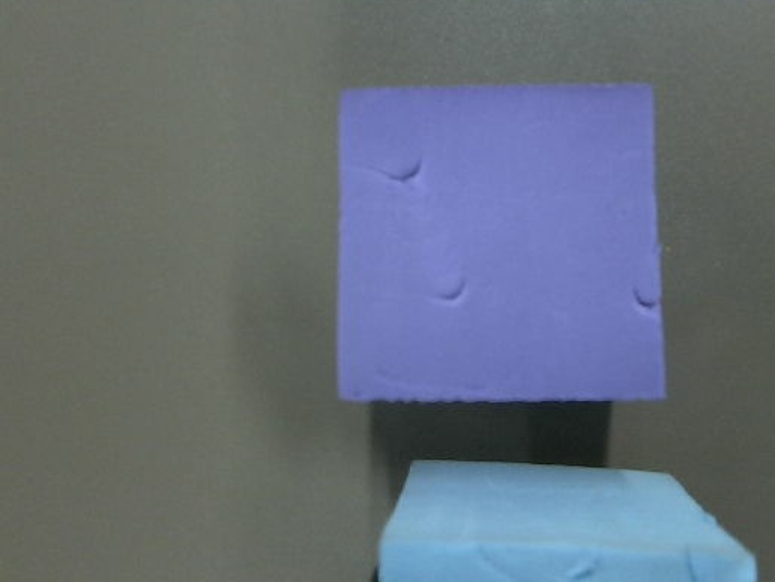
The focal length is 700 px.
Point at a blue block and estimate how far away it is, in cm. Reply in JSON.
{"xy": [567, 528], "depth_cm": 12.5}
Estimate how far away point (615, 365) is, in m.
0.128
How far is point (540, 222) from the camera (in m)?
0.131
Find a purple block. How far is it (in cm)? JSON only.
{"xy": [501, 245], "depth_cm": 13.1}
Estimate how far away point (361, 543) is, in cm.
18.6
